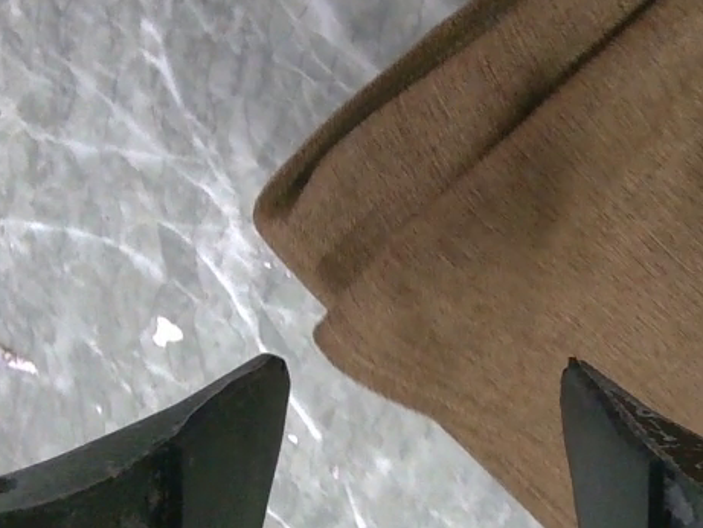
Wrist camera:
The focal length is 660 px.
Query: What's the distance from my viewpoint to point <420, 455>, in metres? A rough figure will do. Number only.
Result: 0.24
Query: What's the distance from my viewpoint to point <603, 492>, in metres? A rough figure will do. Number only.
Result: 0.10
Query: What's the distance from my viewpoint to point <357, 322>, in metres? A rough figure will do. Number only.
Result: 0.23
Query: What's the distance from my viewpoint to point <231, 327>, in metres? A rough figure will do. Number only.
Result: 0.25
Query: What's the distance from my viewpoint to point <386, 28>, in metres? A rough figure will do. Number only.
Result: 0.19
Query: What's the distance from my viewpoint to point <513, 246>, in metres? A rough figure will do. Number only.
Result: 0.20
